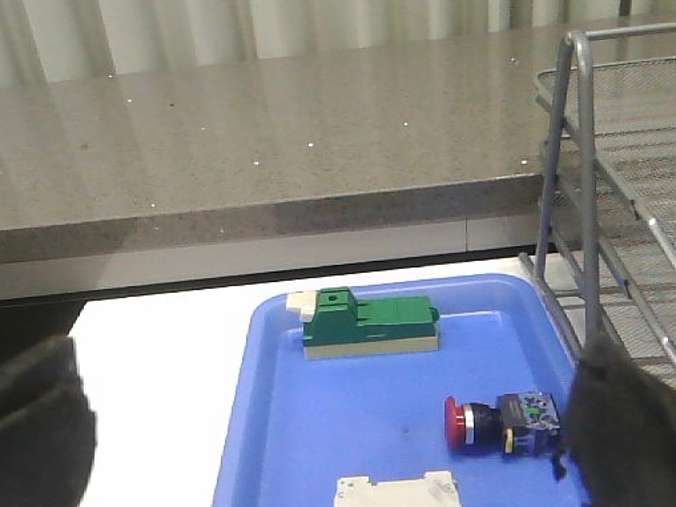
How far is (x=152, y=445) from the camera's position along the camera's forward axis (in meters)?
0.519

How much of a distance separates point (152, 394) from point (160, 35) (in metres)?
0.834

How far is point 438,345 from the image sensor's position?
22.53 inches

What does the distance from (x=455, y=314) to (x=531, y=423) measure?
17.1 cm

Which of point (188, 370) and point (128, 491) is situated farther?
point (188, 370)

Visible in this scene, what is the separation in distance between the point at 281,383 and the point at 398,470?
13.7 centimetres

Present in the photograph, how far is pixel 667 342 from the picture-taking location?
0.367 m

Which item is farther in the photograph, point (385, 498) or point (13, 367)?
point (385, 498)

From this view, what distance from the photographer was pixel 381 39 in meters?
1.183

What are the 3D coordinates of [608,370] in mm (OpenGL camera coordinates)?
(36, -16, -88)

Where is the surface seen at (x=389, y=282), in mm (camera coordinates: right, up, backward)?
(49, -28, -619)

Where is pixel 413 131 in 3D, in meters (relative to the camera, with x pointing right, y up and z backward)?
(0.091, 0.148, -0.787)

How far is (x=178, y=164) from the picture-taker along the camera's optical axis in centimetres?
78.1

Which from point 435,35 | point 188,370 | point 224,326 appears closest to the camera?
point 188,370

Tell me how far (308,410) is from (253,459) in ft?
0.224

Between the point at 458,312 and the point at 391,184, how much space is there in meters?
0.148

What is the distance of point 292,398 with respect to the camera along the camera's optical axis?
54.2 centimetres

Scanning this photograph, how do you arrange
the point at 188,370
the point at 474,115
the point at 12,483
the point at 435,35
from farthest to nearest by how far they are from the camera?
the point at 435,35 > the point at 474,115 > the point at 188,370 > the point at 12,483

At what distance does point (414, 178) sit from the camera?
0.666 meters

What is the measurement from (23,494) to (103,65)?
127.4cm

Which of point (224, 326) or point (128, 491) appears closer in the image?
point (128, 491)

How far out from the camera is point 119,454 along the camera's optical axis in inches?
20.25

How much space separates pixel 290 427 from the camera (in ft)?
1.684
